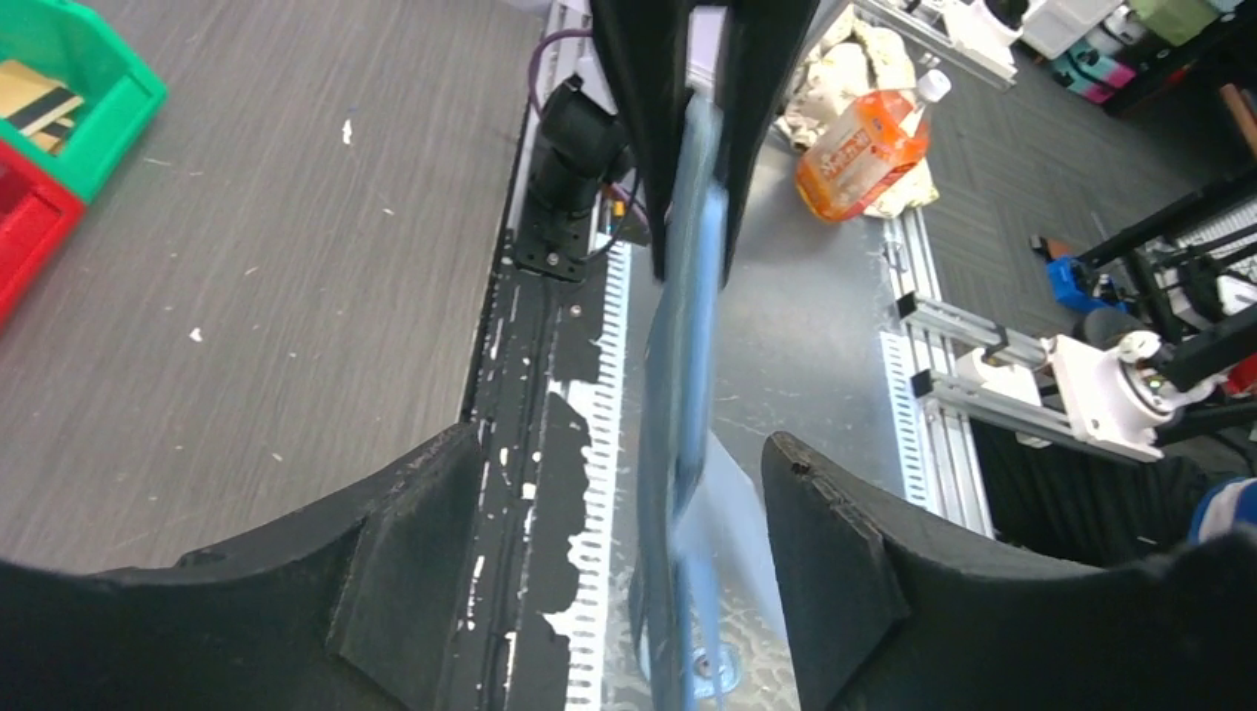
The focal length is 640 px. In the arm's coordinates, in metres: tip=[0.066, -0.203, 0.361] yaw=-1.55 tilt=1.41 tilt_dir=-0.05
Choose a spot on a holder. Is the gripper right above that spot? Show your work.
Holder: at (685, 371)
Spot straight below the gripper: (405, 620)
Offset right in the image ≈ -0.007 m (measured in the arm's xy plane; from this camera angle, the point appears right of the landing spot)
Offset up in the image ≈ -0.007 m (measured in the arm's xy plane; from this camera angle, the point appears above the landing spot)
Image right, in the arm's axes = (cos(yaw), sin(yaw)) = (cos(-1.55), sin(-1.55)) = (0.021, -1.000)
Image up, in the arm's axes = (-sin(yaw), cos(yaw)) = (1.000, 0.021)
Move = offset right * image right + offset up * image up = -0.007 * (0.021, -1.000) + (-0.007) * (1.000, 0.021) = (-0.007, 0.007) m
New position = tip + move = (0.066, -0.203) + (-0.007, 0.007) = (0.059, -0.196) m
Length of the move = sqrt((-0.007)^2 + 0.007^2) = 0.010 m
Lined up (within 0.02 m)? 0.010 < 0.02, so yes
